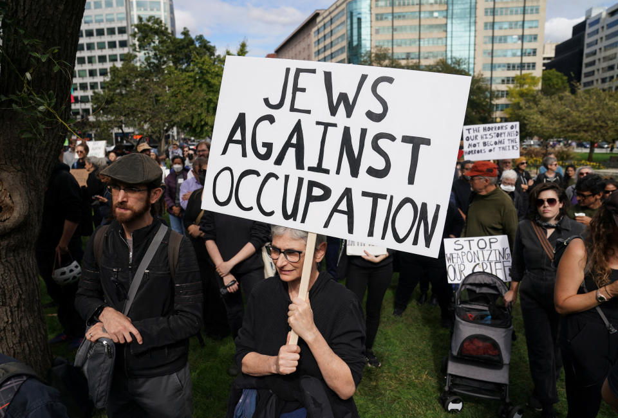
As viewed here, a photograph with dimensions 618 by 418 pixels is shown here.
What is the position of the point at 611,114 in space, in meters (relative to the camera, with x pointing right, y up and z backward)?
(20.23, 6.31, -27.06)

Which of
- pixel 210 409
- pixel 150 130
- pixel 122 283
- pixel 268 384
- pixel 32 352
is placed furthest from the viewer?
pixel 150 130

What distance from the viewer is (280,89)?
2084 mm

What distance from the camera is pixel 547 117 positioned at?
103 feet

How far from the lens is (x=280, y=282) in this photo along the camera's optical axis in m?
2.10

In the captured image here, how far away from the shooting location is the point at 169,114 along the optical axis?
28531mm

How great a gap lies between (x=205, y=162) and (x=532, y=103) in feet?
128

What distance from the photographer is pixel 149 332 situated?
2303mm

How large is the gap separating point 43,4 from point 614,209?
13.0ft

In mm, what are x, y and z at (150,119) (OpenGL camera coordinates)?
(-11110, 6313, -28422)

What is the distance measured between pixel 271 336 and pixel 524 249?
2.83 meters

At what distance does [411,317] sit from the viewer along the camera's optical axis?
5.99 meters

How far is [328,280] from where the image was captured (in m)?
2.04

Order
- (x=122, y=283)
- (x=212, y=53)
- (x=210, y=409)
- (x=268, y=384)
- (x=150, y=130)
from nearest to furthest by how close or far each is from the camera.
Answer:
(x=268, y=384), (x=122, y=283), (x=210, y=409), (x=150, y=130), (x=212, y=53)

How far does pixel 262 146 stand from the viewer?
6.96 ft

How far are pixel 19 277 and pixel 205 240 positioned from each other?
1667 millimetres

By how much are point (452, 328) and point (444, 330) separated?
1.15 m

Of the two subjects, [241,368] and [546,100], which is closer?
[241,368]

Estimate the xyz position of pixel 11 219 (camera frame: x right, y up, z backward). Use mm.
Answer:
(-2064, -74, -2809)

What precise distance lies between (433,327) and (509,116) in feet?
203

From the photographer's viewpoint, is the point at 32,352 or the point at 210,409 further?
the point at 210,409

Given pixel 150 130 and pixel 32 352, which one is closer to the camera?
pixel 32 352

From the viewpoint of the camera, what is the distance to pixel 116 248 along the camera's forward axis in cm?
245
